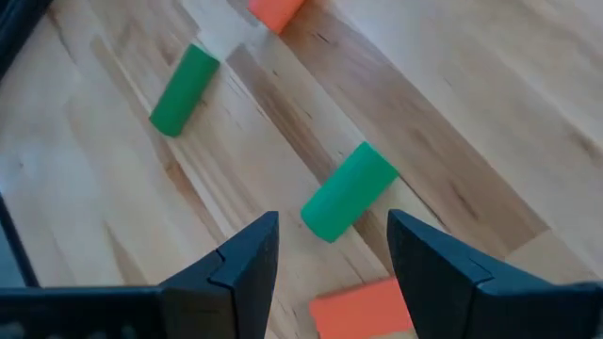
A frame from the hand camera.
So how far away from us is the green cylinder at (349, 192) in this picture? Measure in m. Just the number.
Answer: 0.181
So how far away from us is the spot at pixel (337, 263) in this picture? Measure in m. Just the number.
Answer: 0.207
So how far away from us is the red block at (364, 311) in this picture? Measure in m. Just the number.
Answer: 0.186
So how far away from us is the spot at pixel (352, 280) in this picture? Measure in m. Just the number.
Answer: 0.203
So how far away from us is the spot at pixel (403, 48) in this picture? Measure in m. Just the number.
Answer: 0.197
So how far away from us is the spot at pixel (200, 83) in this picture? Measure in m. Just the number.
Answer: 0.245
